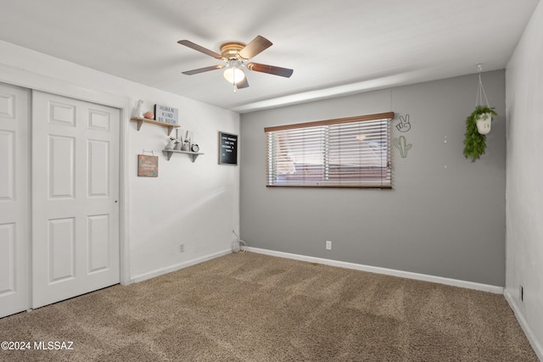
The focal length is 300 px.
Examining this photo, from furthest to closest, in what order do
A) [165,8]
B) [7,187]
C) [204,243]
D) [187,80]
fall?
[204,243] > [187,80] > [7,187] > [165,8]

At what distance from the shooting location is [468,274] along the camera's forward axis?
3240mm

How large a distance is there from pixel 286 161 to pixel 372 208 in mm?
1476

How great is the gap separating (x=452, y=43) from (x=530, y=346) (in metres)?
2.41

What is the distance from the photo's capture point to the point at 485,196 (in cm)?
316

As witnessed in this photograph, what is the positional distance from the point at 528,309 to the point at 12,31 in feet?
15.0

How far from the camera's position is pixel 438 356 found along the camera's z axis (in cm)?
201

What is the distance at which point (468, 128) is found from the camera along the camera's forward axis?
10.0 ft

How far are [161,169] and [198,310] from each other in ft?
6.20

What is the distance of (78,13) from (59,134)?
1284 mm

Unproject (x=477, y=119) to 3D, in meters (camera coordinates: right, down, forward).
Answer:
(2.03, -0.60, 2.93)

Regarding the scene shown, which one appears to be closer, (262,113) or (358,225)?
(358,225)

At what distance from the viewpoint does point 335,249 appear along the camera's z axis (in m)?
4.13

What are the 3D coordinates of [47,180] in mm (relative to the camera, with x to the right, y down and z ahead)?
(-2133, -8, 2824)

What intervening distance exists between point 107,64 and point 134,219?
172 centimetres

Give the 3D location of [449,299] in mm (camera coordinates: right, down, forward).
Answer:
(1763, 1178, 2936)

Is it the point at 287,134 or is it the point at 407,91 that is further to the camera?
the point at 287,134

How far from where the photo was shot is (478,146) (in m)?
3.01

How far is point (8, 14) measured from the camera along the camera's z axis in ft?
6.97

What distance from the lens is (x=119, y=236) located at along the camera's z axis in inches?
135

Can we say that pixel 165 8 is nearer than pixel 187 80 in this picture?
Yes

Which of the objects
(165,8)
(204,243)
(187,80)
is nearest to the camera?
(165,8)

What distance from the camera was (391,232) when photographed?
3703 mm
